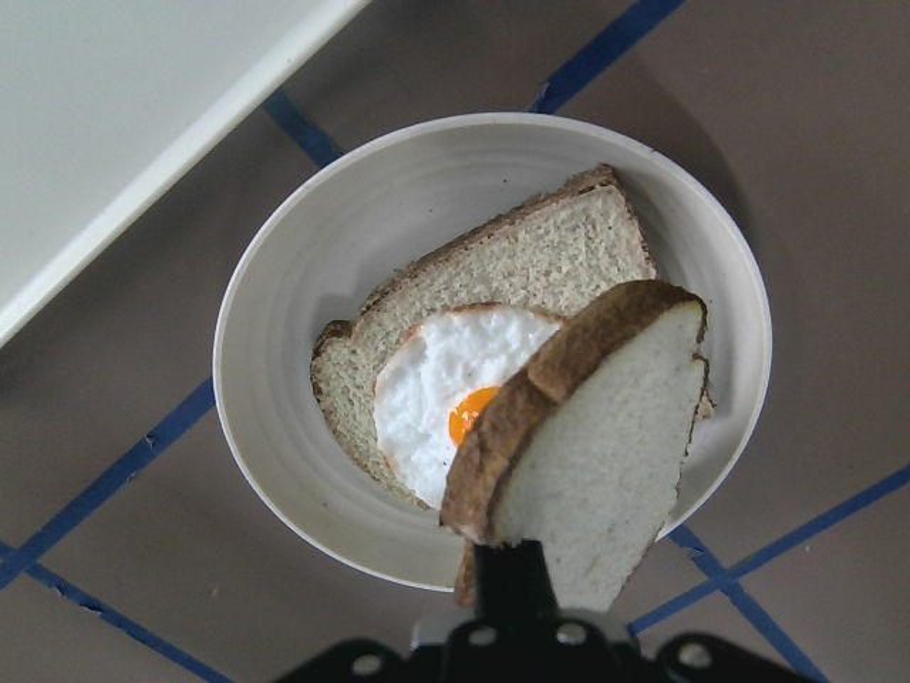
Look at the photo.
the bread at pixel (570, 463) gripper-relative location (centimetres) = 1.4 right, 3.2 up, 0.6 back
